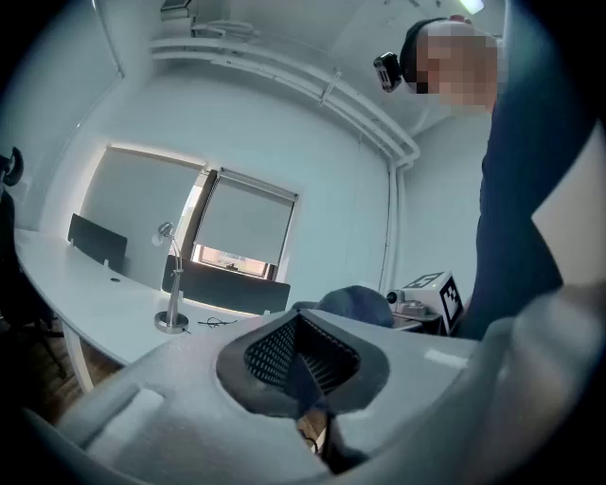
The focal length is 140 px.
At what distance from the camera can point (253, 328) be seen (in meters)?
0.077

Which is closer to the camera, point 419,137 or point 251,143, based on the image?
point 251,143

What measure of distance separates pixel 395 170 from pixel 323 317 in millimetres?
2268

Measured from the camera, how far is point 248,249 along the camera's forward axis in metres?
1.090

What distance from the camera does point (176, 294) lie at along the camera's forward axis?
454 millimetres

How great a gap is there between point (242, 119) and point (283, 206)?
0.921 metres

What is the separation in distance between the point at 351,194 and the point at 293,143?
746 millimetres

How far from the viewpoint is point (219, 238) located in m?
1.017

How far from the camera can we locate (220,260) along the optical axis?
1299 millimetres

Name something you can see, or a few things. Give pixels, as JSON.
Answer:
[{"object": "lamp", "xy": [172, 308]}]

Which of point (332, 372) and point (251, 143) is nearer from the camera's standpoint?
point (332, 372)

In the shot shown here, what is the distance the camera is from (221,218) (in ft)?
3.402

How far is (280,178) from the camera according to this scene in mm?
1105

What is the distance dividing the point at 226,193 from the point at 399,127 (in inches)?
76.64

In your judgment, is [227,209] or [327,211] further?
[327,211]

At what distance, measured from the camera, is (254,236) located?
111.7cm

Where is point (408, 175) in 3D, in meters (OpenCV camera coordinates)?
(1.499, -0.913, 1.634)

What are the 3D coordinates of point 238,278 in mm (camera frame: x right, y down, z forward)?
(-384, 227, 809)
